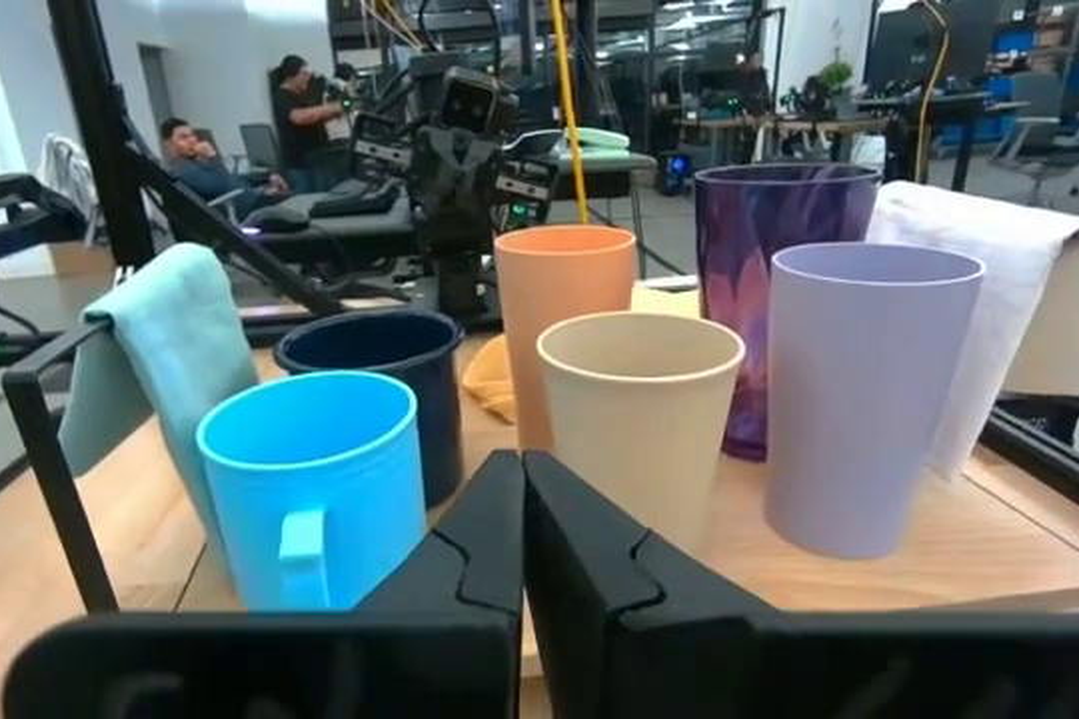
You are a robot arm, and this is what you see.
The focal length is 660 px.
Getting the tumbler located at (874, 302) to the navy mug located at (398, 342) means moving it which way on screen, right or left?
Left
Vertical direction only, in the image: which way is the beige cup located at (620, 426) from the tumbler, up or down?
Down
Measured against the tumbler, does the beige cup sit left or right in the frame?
Left
